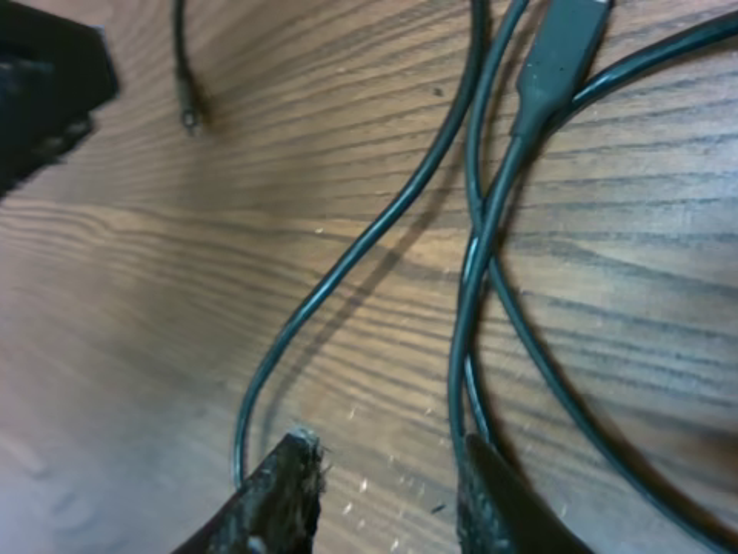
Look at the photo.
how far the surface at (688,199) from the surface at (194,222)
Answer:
8 in
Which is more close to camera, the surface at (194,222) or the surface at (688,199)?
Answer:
the surface at (688,199)
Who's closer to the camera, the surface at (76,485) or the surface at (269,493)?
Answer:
the surface at (269,493)
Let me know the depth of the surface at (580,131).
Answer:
5 in
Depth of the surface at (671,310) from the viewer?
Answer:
4 in
